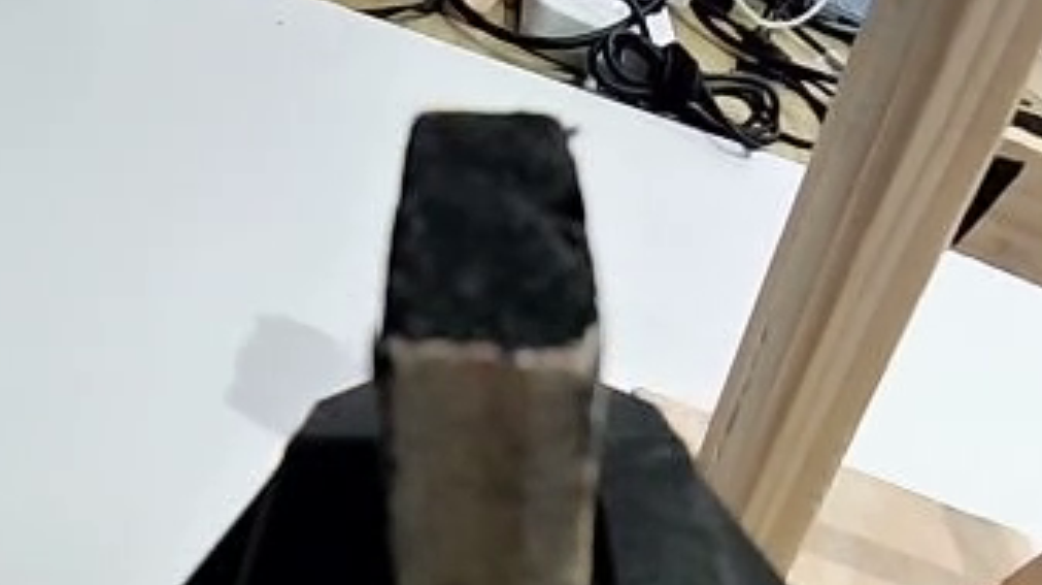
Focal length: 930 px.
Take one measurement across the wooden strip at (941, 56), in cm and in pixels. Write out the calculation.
Physical span ≈ 2.8 cm
Edges: (867, 25), (1018, 89)
Span in pixels = √((1018 - 867)² + (89 - 25)²) = 164 px
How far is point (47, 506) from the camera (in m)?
0.203
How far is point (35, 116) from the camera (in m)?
0.297
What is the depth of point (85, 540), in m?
0.201
